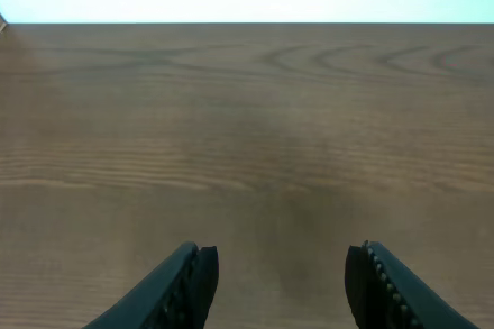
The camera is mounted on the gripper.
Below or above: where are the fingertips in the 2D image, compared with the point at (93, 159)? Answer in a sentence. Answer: The fingertips appear below the point at (93, 159) in the 2D image.
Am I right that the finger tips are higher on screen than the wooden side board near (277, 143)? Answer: No.
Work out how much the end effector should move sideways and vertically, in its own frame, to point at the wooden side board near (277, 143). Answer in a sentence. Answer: Move 7 millimeters to the left and 174 millimeters down.
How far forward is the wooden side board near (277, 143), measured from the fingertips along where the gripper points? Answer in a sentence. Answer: I'd say 401 millimeters.
